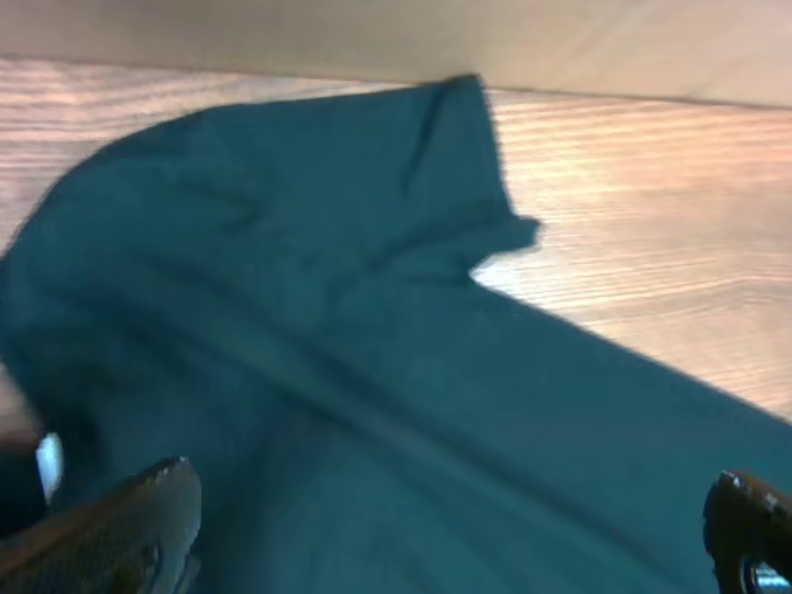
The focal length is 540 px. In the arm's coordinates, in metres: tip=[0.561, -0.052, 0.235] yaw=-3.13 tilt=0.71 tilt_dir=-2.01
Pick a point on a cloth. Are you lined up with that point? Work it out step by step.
Cloth: pixel (240, 320)
Where the gripper would land if it went straight down: (309, 419)
Offset right in the image ≈ -0.042 m
Offset up in the image ≈ 0.055 m
Image right, in the arm's axes = (cos(yaw), sin(yaw)) = (cos(-3.13), sin(-3.13)) = (-1.000, -0.012)
Image up, in the arm's axes = (-sin(yaw), cos(yaw)) = (0.012, -1.000)
Move = offset right × image right + offset up × image up = -0.042 × (-1.000, -0.012) + 0.055 × (0.012, -1.000) = (0.043, -0.054) m
Goal = tip + move = (0.561, -0.052) + (0.043, -0.054) = (0.604, -0.106) m
Length of the move = √(0.043² + (-0.054)²) = 0.069 m
Lined up (within 0.02 m)? 0.069 ≥ 0.02, so no
